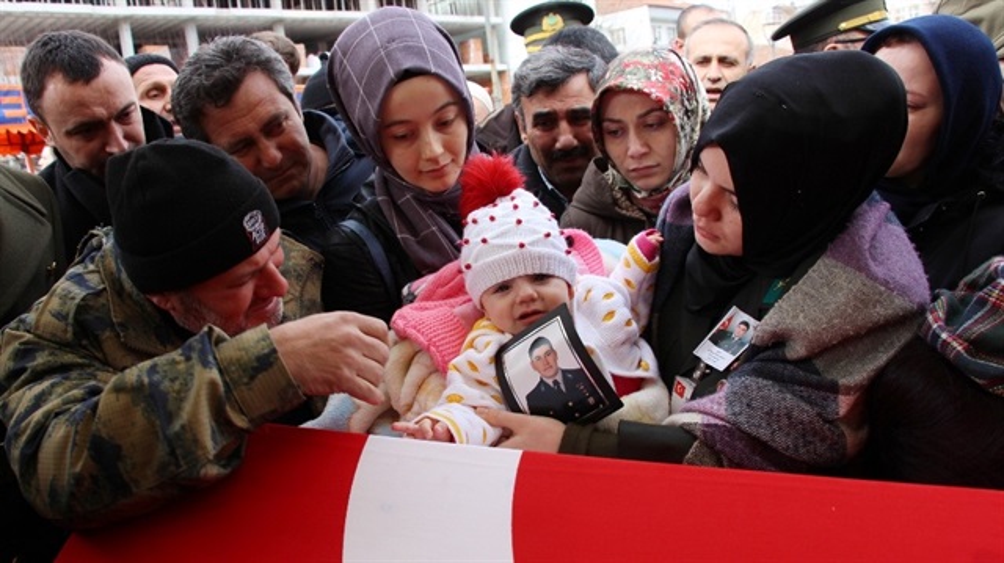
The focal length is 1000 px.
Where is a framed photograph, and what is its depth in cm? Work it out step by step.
Location: (554, 374)
Edges: (509, 341), (609, 413)
Span in the image = √((609 - 509)² + (413 - 341)²) = 123 px
True span ≈ 17.3 cm
Depth = focal length · true span / span in the image = 1000 · 17.3 / 123 = 140.7 cm
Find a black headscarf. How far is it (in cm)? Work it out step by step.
Location: (803, 152)
Edges: (733, 278), (860, 52)
Span in the image = √((860 - 733)² + (278 - 52)²) = 259 px
True span ≈ 34.0 cm
Depth = focal length · true span / span in the image = 1000 · 34.0 / 259 = 131.3 cm
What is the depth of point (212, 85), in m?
1.763
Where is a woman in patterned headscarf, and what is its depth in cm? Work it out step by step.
Location: (407, 129)
Edges: (385, 10), (435, 270)
Span in the image = √((435 - 385)² + (270 - 10)²) = 265 px
True span ≈ 45.7 cm
Depth = focal length · true span / span in the image = 1000 · 45.7 / 265 = 172.5 cm
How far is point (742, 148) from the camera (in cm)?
131.9
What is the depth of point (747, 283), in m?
1.429
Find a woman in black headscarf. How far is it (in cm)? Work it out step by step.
Location: (777, 275)
Edges: (705, 463), (858, 52)
Span in the image = √((858 - 705)² + (463 - 52)²) = 439 px
True span ≈ 57.2 cm
Depth = focal length · true span / span in the image = 1000 · 57.2 / 439 = 130.3 cm
